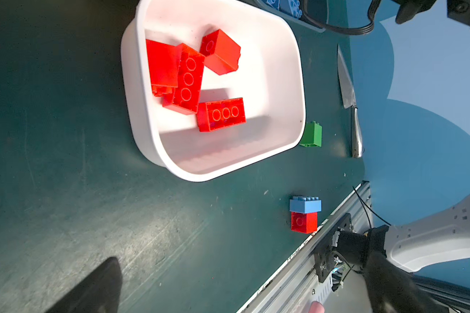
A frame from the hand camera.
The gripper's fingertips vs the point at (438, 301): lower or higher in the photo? higher
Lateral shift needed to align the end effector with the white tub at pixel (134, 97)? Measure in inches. left by 3.5
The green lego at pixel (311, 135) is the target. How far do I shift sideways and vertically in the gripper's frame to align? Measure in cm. right by 13.3, then down by 13.2
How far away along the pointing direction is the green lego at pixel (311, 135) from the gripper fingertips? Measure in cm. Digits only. 33.3
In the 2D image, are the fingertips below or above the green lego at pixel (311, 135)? below
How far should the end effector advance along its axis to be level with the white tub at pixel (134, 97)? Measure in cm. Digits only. 12.9
